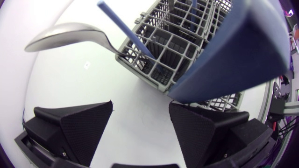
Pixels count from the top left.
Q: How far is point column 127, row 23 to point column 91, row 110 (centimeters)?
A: 25.7 centimeters
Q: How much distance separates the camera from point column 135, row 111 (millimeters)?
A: 212 millimeters
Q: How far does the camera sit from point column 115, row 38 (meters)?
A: 0.255 meters
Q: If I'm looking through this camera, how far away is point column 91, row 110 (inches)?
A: 2.6 inches
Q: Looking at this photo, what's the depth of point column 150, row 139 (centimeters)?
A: 19.6 centimeters
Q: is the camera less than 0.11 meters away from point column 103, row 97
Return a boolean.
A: false
